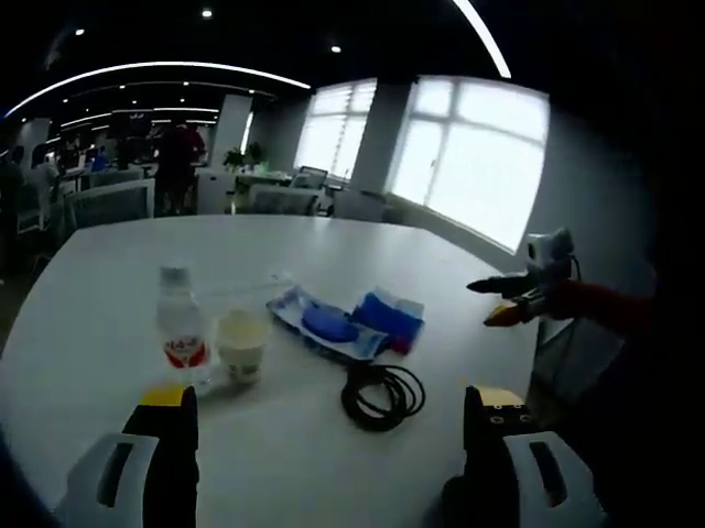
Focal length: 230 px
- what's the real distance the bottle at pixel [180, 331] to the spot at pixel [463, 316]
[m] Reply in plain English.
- 0.64 m or so.
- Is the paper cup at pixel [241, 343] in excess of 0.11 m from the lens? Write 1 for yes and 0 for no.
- 1
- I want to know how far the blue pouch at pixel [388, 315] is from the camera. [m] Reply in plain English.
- Its depth is about 0.46 m.
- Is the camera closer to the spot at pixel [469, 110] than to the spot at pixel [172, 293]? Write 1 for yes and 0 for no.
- 0
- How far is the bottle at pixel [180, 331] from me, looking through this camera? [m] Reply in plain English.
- It's about 0.18 m away.
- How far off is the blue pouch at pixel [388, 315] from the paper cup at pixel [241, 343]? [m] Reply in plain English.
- They're about 0.30 m apart.
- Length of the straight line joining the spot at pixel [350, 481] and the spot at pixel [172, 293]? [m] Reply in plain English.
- I'd say 0.27 m.
